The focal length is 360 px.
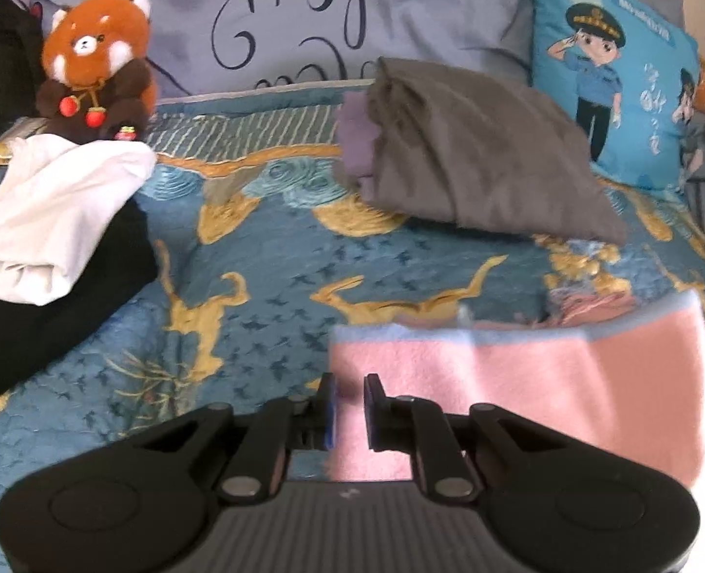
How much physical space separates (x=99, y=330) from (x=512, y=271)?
0.351 metres

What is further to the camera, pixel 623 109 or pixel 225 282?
pixel 623 109

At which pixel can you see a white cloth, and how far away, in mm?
[57,218], 218 mm

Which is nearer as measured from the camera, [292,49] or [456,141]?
[456,141]

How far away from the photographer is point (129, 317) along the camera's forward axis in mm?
267

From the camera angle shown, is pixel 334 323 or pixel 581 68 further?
pixel 581 68

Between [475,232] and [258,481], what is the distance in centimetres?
30.4

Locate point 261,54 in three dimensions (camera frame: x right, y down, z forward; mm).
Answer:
(-129, -332, 436)

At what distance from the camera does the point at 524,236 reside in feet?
1.069

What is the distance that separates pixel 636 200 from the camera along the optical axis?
0.421 m

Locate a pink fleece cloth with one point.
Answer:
(534, 389)

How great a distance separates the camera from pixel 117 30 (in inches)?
10.84

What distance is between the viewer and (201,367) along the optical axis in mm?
260

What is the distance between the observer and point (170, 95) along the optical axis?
0.448m

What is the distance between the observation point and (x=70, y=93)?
280mm

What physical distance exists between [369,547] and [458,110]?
0.314 m

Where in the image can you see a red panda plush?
(96, 62)

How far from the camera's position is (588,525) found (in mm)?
43

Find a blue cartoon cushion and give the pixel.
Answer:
[617, 86]

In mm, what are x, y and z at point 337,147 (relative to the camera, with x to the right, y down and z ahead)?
(-17, -153, 385)

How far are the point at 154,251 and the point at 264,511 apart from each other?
299mm

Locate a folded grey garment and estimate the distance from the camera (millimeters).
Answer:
[476, 160], 259 millimeters
